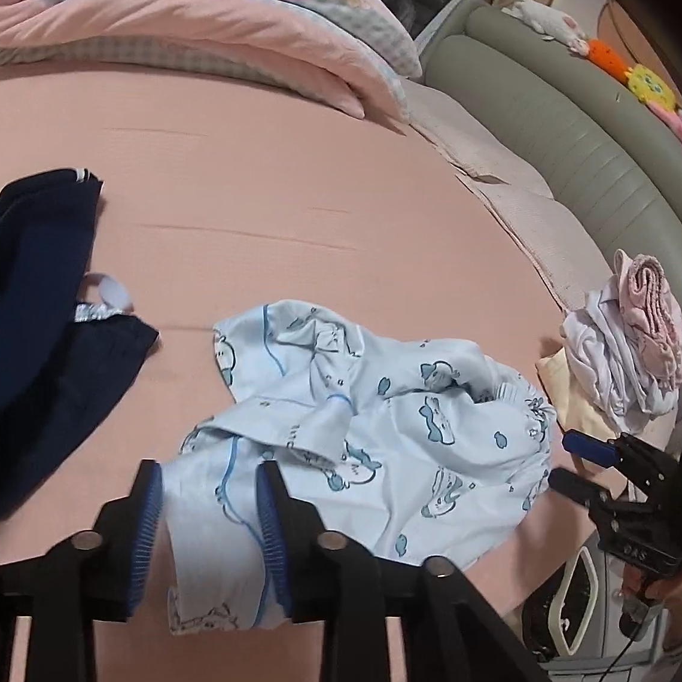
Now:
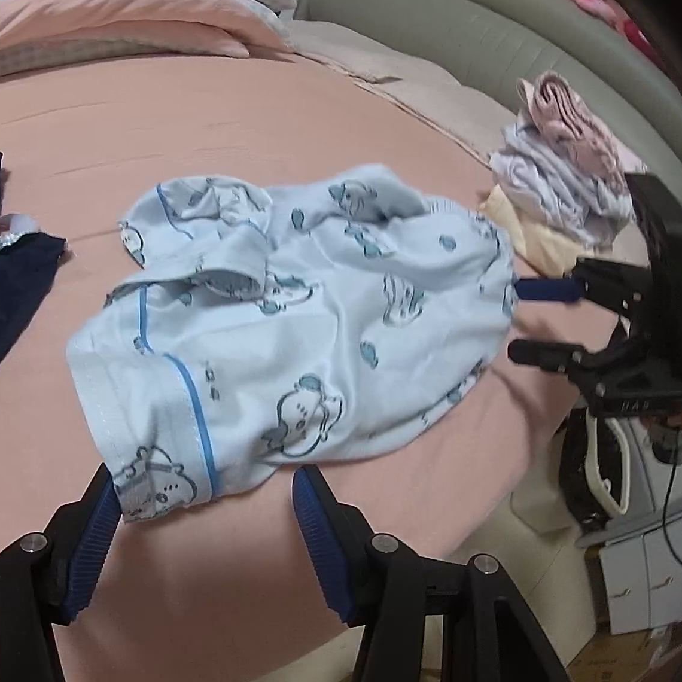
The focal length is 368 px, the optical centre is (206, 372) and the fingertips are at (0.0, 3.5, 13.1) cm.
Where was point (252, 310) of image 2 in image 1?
[321, 481]
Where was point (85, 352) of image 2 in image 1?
[173, 496]
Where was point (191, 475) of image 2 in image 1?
[239, 623]
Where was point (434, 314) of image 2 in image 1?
[464, 510]
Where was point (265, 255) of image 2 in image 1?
[346, 427]
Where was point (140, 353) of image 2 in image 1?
[223, 511]
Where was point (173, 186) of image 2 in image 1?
[278, 309]
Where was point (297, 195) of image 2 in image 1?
[390, 357]
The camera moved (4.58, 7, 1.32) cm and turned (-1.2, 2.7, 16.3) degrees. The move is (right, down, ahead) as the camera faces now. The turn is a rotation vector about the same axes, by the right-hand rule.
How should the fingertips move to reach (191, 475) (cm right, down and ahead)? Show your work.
Match in image 1: (239, 623)
Lens distortion: too large to triangulate
Estimated depth ≈ 13.9 cm
Right of the camera = (x - centre x) × depth / focal length = (191 - 206) × 13.9 / 368 = -0.6 cm
Down from the camera = (y - centre y) × depth / focal length = (475 - 372) × 13.9 / 368 = 3.9 cm
Offset = (right, down, depth) - fingertips = (-0.6, 3.9, 13.9) - (0.0, 3.5, 13.1) = (-0.6, 0.4, 0.8) cm
If I closed now, would that point be between the fingertips? maybe
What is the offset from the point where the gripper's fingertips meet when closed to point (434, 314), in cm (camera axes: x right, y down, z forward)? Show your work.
Match in image 1: (464, 510)
Lens distortion: too large to triangulate
Estimated depth ≈ 18.6 cm
Right of the camera ≈ 13.5 cm
Down from the camera ≈ -3.4 cm
Offset = (right, down, depth) - fingertips = (13.5, -3.4, 18.6) - (0.0, 3.5, 13.1) = (13.5, -6.9, 5.5) cm
If I closed now, would that point be between the fingertips? no
